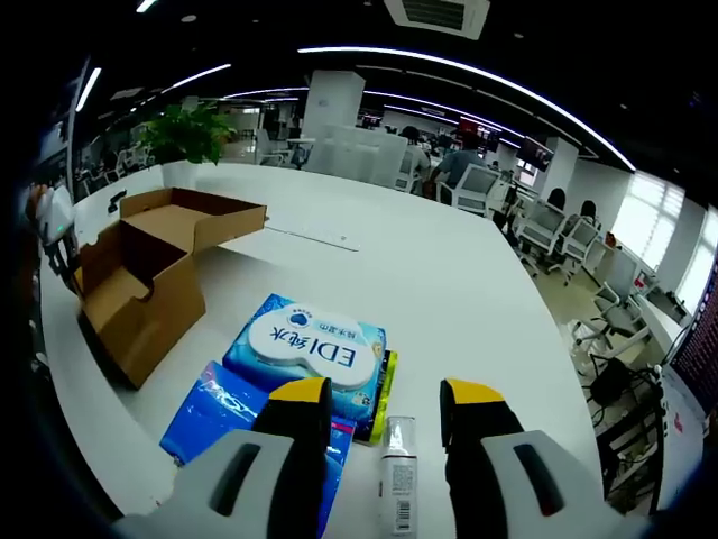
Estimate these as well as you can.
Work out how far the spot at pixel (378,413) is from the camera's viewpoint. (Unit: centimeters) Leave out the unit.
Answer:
20.5
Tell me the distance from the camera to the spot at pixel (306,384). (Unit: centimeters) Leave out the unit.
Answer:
9.5
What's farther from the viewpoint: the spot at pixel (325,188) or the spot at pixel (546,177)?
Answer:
spot at pixel (546,177)
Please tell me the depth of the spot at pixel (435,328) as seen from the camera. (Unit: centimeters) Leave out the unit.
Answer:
33.4
